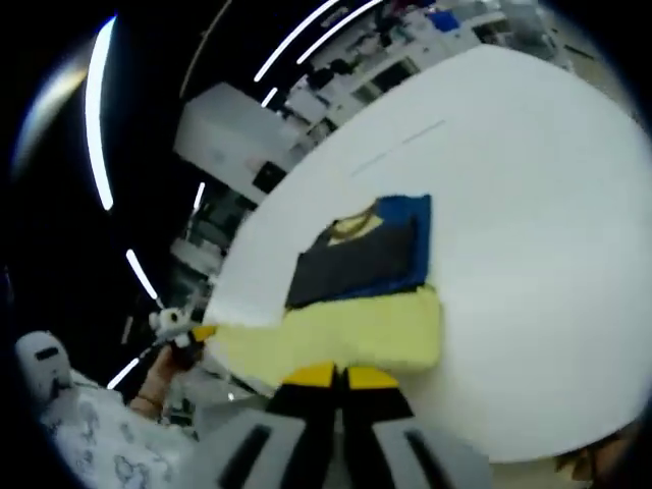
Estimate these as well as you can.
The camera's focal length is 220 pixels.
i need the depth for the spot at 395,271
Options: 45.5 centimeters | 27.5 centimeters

27.5 centimeters

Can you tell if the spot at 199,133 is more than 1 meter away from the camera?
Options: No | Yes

Yes

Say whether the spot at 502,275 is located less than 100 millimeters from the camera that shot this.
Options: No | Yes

No

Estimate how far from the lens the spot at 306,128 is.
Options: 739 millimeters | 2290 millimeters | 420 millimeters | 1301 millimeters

2290 millimeters

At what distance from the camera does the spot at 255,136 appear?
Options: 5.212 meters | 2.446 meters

2.446 meters

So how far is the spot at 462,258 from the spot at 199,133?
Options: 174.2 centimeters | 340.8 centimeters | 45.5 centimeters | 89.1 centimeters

340.8 centimeters

